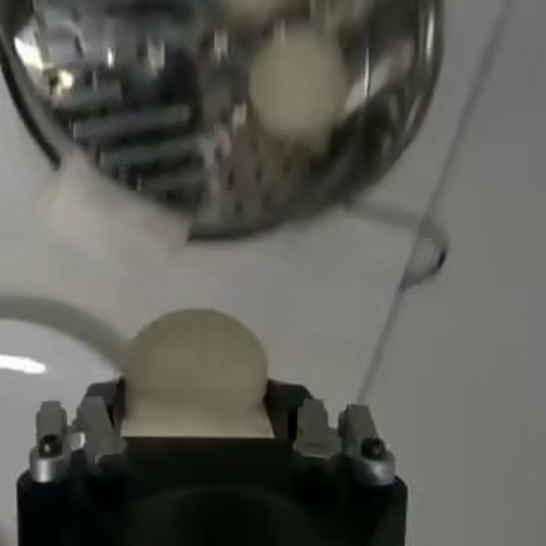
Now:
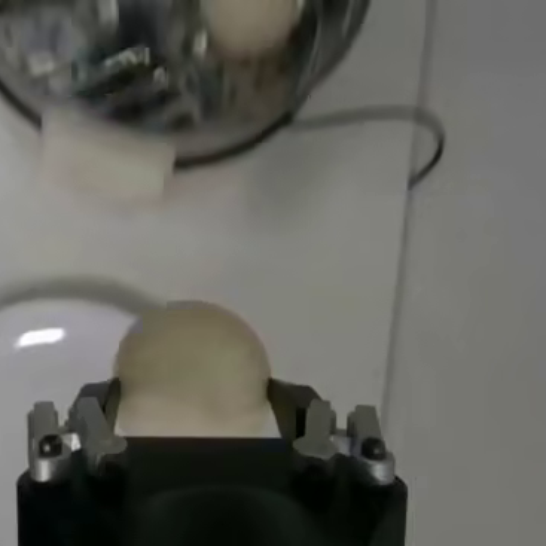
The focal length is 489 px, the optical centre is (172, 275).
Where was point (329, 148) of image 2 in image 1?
[333, 239]
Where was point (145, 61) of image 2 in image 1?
[181, 122]
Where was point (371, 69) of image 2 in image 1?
[394, 171]
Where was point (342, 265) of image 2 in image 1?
[314, 357]
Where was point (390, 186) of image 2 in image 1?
[380, 291]
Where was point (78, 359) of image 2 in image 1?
[30, 391]
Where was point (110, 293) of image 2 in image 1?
[81, 331]
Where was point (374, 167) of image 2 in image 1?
[370, 269]
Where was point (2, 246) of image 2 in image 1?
out of view
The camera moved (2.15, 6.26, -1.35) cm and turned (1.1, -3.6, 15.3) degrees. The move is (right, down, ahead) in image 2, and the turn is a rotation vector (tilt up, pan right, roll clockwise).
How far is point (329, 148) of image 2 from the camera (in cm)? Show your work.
Match in image 1: (333, 239)
Lens distortion: small
Corrected for the turn = (333, 239) rotated by (-1.1, 3.6, -15.3) degrees = (353, 201)
Parallax in y = 201 - 148 = 53 px
Pixels from centre = 201 - 275 = -74 px
Depth = (focal length * move down - pixels from centre * move ahead) / parallax = (489 * 6.26 - (-74) * (-1.35)) / 53 = (3061.14 - 99.9) / 53 = 2961.24 / 53 = 55.9 cm
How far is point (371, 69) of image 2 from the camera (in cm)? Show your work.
Match in image 1: (394, 171)
Lens distortion: small
Corrected for the turn = (394, 171) rotated by (-1.1, 3.6, -15.3) degrees = (395, 118)
Parallax in y = 118 - 69 = 49 px
Pixels from centre = 118 - 275 = -157 px
Depth = (focal length * move down - pixels from centre * move ahead) / parallax = (489 * 6.26 - (-157) * (-1.35)) / 49 = (3061.14 - 211.95) / 49 = 2849.19 / 49 = 58.1 cm
